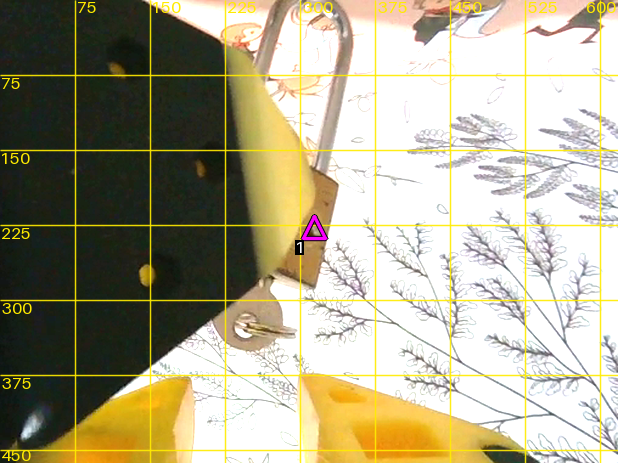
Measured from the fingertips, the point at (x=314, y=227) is four centimetres away.
